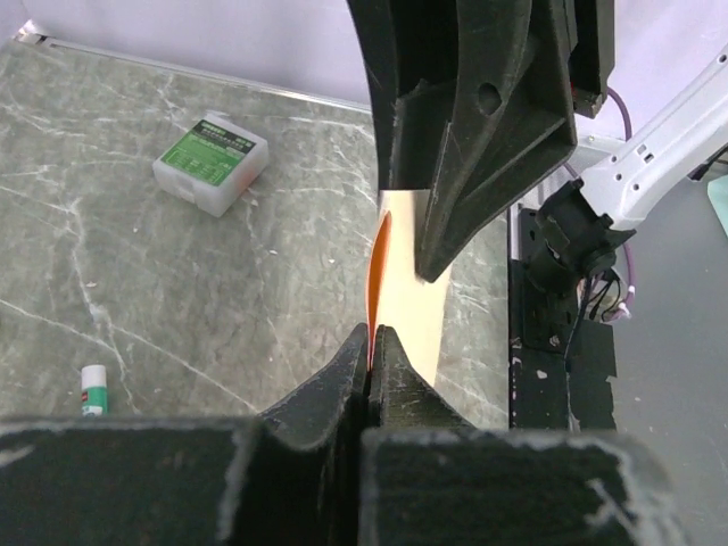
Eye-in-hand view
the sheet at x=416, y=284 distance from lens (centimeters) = 19
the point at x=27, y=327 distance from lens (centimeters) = 50
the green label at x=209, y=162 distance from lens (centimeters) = 57
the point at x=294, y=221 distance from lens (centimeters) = 60
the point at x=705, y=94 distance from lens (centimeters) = 37
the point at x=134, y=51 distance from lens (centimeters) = 76
